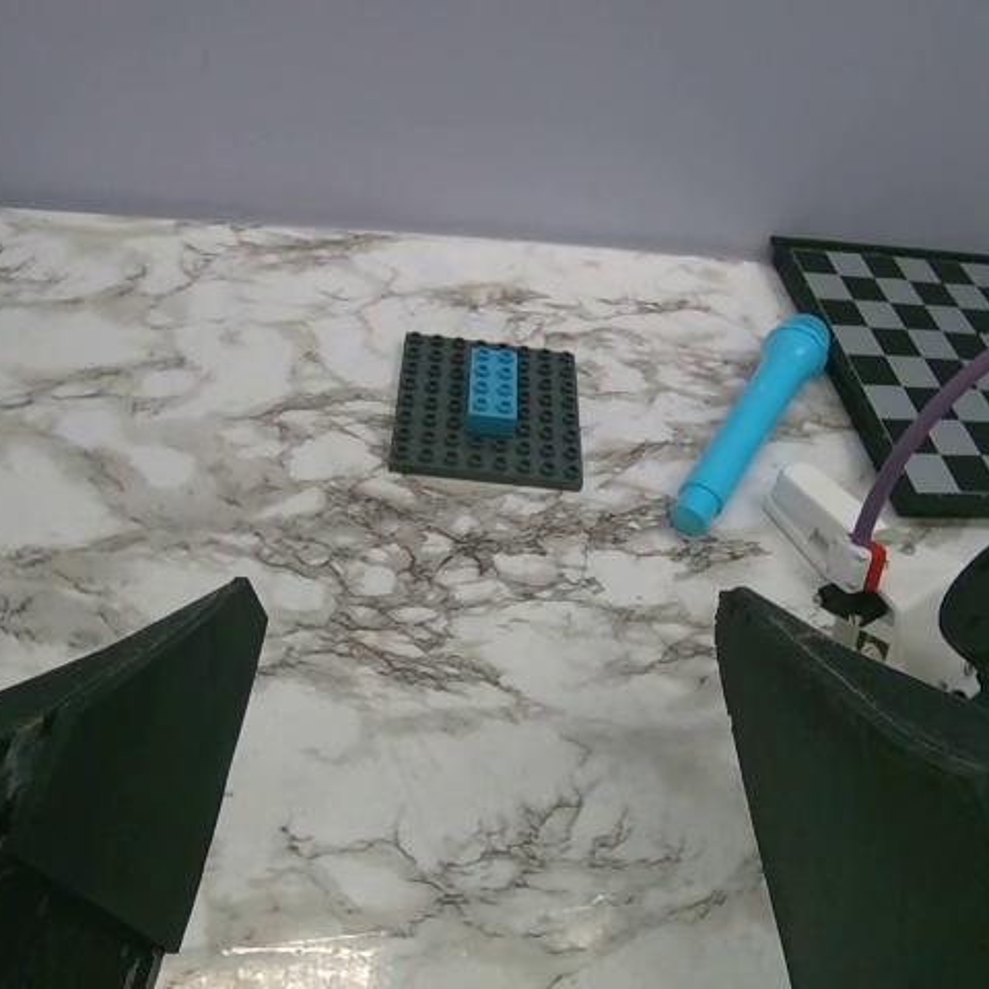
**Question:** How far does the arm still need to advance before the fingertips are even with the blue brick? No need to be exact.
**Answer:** 14 inches.

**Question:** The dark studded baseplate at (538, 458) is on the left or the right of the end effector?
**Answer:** Right.

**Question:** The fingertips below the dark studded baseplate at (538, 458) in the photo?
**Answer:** Yes.

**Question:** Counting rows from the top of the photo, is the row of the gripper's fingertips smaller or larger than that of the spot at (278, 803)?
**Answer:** Smaller.

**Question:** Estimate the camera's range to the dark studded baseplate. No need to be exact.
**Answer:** 21 inches.

